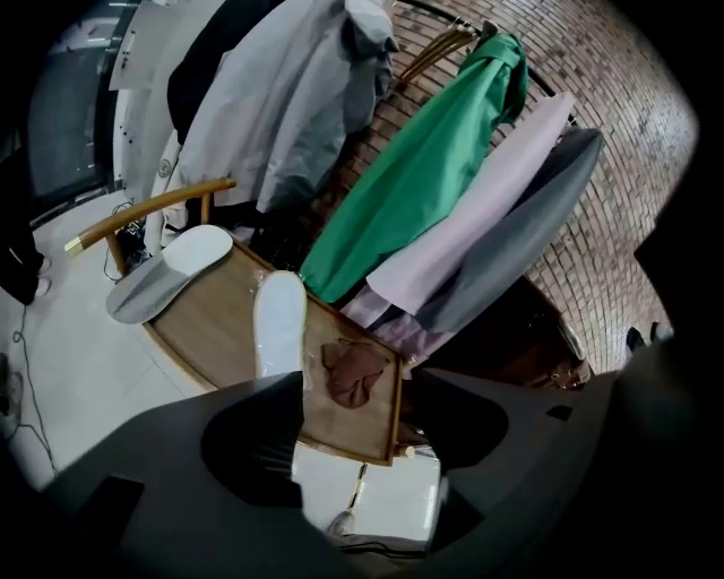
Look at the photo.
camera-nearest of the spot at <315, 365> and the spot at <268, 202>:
The spot at <315, 365>.
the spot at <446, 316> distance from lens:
9.9 inches.
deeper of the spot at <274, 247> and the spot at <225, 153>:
The spot at <274, 247>.
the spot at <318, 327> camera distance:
14.7 inches.
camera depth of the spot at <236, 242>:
14.7 inches.
